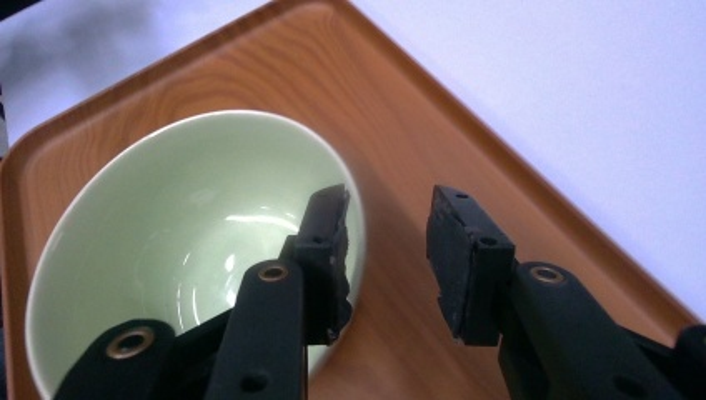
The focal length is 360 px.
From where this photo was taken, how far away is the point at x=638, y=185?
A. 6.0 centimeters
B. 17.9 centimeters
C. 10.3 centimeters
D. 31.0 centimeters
B.

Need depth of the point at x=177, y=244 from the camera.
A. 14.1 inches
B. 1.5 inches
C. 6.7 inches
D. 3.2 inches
C.

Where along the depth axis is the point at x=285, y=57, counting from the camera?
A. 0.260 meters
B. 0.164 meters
A.

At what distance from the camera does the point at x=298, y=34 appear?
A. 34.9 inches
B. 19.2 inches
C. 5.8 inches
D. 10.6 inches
D.

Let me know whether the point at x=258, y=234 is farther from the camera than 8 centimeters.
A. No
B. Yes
B.

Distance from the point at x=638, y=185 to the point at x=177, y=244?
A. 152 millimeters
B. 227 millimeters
B.

